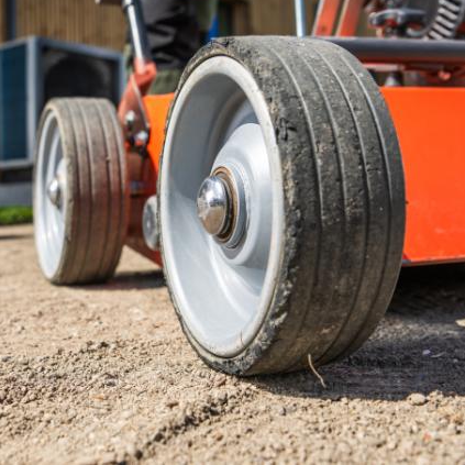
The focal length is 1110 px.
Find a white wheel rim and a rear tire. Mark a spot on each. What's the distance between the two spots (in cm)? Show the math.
White wheel rim: at (255, 236), depth ≈ 66.8 cm
Rear tire: at (287, 202), depth ≈ 61.2 cm
Difference across the image ≈ 2.3 cm
Depth difference = 66.8 - 61.2 = 5.6 cm
Straight-line distance = √(difference across the image² + depth difference²) = √(2.3² + 5.6²) = 6.1 cm
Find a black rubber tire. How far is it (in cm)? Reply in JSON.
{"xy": [320, 201], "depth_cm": 61.0}
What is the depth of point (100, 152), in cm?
89.8
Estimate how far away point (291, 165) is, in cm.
61.3
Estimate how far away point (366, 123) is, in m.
0.62
